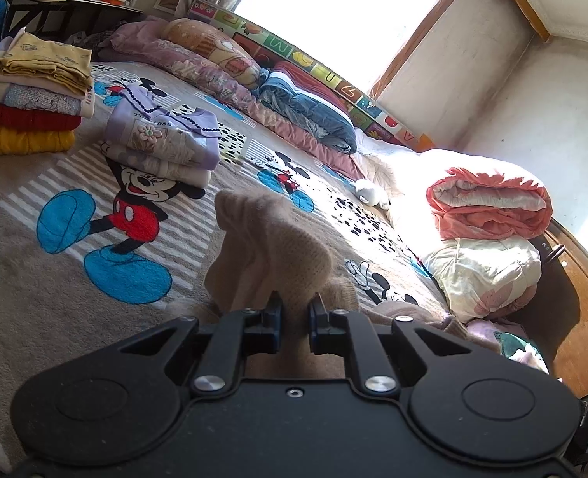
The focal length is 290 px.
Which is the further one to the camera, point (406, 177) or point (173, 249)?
point (406, 177)

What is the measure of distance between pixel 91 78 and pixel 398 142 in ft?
5.96

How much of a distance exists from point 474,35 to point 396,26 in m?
0.60

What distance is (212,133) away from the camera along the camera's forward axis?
1.762ft

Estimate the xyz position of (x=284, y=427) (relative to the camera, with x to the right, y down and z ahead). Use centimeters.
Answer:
(-0.2, 3.8, 4.9)

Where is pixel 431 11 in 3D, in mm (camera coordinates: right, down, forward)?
(879, -1443, 1266)

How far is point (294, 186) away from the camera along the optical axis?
833 millimetres

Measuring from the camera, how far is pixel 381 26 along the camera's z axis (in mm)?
1380

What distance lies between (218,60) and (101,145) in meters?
0.96

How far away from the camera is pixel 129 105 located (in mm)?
420

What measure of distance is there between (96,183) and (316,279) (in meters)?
0.40

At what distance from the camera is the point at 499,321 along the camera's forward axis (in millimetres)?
840

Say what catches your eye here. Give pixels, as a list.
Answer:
- beige sweater (271, 253)

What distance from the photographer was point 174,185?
1.605ft

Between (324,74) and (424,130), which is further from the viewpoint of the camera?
(424,130)

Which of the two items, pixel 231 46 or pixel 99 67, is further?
pixel 231 46

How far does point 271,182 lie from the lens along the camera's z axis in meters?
0.77

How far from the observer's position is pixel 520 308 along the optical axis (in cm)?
84.2
